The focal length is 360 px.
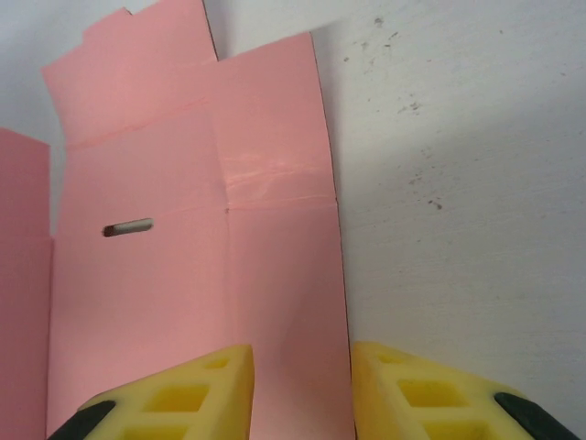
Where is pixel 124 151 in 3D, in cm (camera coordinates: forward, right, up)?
(14.2, -6.8, 2.7)

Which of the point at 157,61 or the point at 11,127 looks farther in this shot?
the point at 11,127

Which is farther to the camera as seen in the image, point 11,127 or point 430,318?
point 11,127

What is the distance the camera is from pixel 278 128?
4.30 inches

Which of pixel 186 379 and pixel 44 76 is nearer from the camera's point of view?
pixel 186 379

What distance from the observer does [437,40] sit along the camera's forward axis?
9.2cm

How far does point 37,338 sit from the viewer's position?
5.65 inches

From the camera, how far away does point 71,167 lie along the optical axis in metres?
0.158

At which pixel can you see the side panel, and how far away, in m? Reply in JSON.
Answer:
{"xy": [285, 276], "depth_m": 0.101}

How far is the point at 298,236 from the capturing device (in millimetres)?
101

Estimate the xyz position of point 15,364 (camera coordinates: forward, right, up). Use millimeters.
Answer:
(135, -107, -55)

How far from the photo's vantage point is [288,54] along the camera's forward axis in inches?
4.45

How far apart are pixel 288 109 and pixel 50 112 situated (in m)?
0.151

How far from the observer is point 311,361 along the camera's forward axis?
9.4cm

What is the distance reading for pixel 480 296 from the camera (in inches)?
3.12

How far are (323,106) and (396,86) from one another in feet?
0.068

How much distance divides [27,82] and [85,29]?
0.226 ft

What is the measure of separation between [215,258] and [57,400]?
9.4 cm
